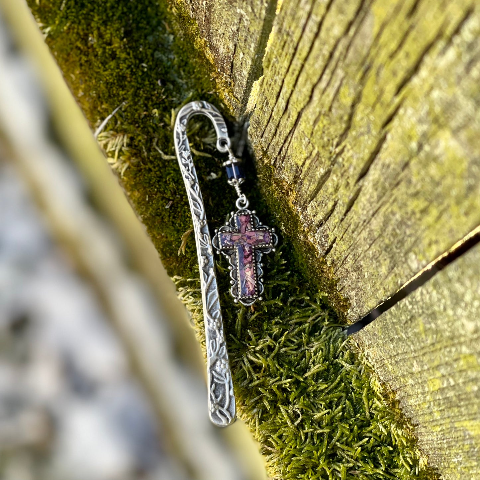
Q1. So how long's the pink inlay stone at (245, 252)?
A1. ~31 mm.

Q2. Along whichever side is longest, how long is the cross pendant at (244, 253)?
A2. ~36 mm.

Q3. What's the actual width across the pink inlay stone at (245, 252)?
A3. ~19 mm.

